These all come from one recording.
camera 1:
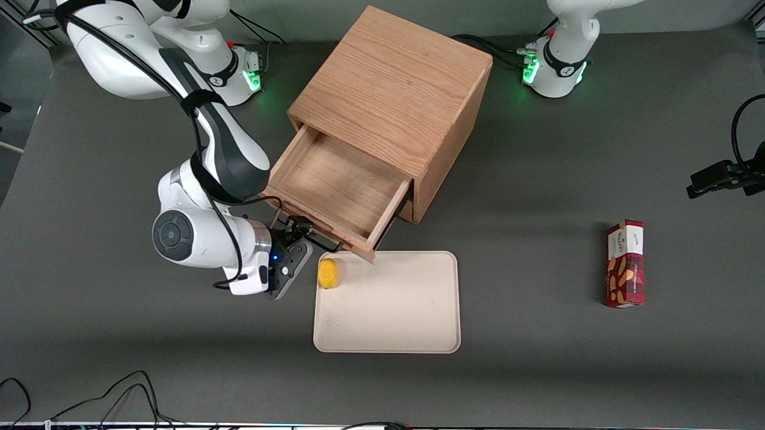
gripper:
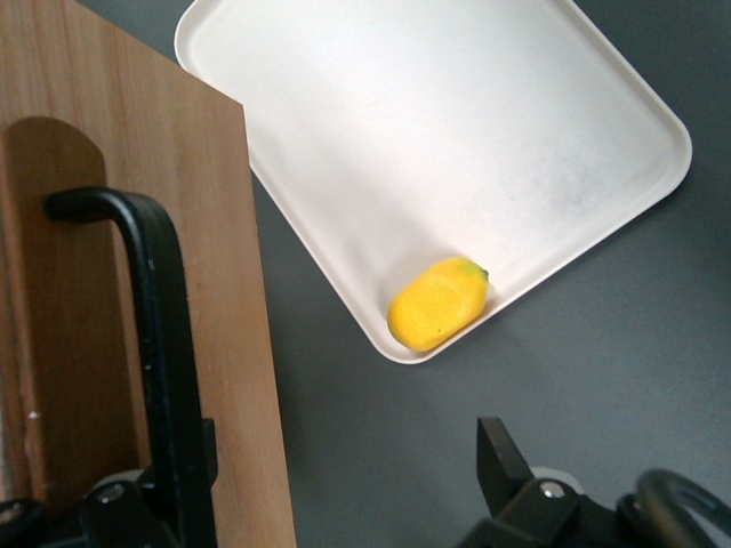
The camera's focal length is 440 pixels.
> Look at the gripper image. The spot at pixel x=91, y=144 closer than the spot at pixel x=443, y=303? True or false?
true
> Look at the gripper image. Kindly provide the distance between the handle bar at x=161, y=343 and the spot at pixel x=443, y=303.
about 9.0 inches
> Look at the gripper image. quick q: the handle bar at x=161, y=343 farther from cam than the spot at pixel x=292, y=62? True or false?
false
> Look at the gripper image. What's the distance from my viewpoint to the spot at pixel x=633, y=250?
about 12.2 inches
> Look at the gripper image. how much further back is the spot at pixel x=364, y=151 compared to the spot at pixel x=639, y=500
about 10.8 inches
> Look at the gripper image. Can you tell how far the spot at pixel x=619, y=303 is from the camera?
about 12.4 inches
